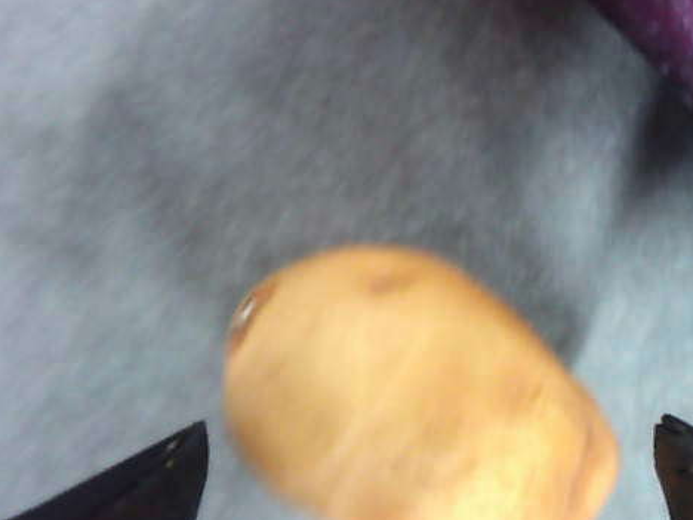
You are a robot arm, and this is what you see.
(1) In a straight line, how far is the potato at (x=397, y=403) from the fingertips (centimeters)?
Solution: 1.4cm
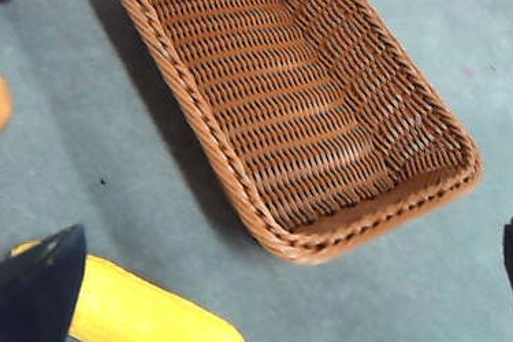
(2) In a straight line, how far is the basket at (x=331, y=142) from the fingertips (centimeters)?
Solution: 35.1cm
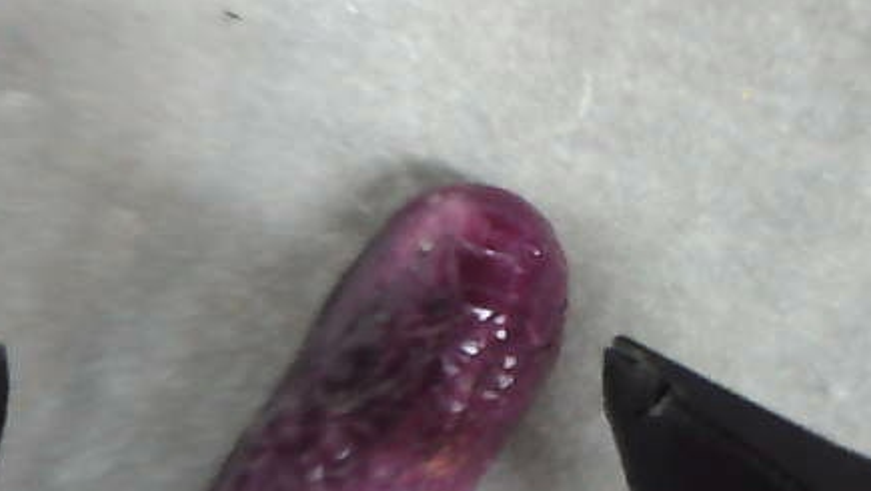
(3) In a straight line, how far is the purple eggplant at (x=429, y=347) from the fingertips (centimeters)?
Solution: 3.9cm
